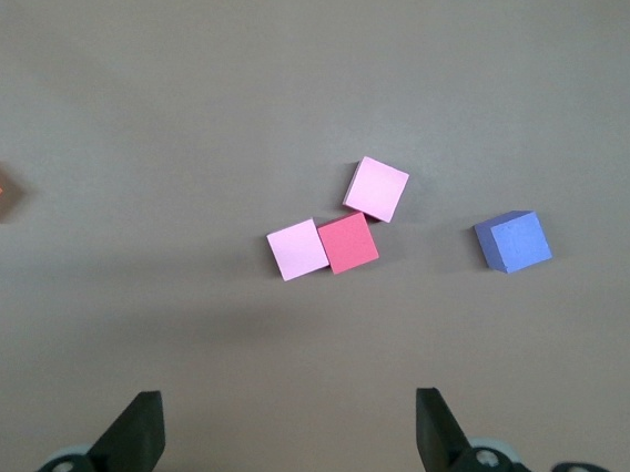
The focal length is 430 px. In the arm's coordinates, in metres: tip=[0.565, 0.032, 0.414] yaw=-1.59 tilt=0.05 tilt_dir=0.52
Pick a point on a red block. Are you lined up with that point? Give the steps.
Red block: pixel (347, 242)
Spot straight below the gripper: (314, 265)
Error right in the picture ~ 0.040 m
Error up in the picture ~ 0.028 m
Picture right, in the arm's axes = (cos(yaw), sin(yaw)) = (cos(-1.59), sin(-1.59)) = (-0.019, -1.000)
Picture up, in the arm's axes = (-sin(yaw), cos(yaw)) = (1.000, -0.019)
Move = error right * picture right + error up * picture up = 0.040 * (-0.019, -1.000) + 0.028 * (1.000, -0.019) = (0.027, -0.041) m
New position = tip + move = (0.565, 0.032) + (0.027, -0.041) = (0.592, -0.009) m
Distance to move = sqrt(0.027**2 + (-0.041)**2) = 0.049 m
Lined up (within 0.02 m)? 0.049 >= 0.02, so no
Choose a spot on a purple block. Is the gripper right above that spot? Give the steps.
Purple block: pixel (512, 239)
Spot straight below the gripper: (314, 265)
Error right in the picture ~ 0.241 m
Error up in the picture ~ 0.028 m
Picture right, in the arm's axes = (cos(yaw), sin(yaw)) = (cos(-1.59), sin(-1.59)) = (-0.019, -1.000)
Picture up, in the arm's axes = (-sin(yaw), cos(yaw)) = (1.000, -0.019)
Move = error right * picture right + error up * picture up = 0.241 * (-0.019, -1.000) + 0.028 * (1.000, -0.019) = (0.023, -0.242) m
New position = tip + move = (0.565, 0.032) + (0.023, -0.242) = (0.588, -0.210) m
Distance to move = sqrt(0.023**2 + (-0.242)**2) = 0.243 m
Lined up (within 0.02 m)? 0.243 >= 0.02, so no
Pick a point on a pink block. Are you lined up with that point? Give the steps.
Pink block: pixel (377, 184)
Spot straight below the gripper: (314, 265)
Error right in the picture ~ 0.076 m
Error up in the picture ~ 0.096 m
Picture right, in the arm's axes = (cos(yaw), sin(yaw)) = (cos(-1.59), sin(-1.59)) = (-0.019, -1.000)
Picture up, in the arm's axes = (-sin(yaw), cos(yaw)) = (1.000, -0.019)
Move = error right * picture right + error up * picture up = 0.076 * (-0.019, -1.000) + 0.096 * (1.000, -0.019) = (0.095, -0.078) m
New position = tip + move = (0.565, 0.032) + (0.095, -0.078) = (0.660, -0.046) m
Distance to move = sqrt(0.095**2 + (-0.078)**2) = 0.123 m
Lined up (within 0.02 m)? 0.123 >= 0.02, so no
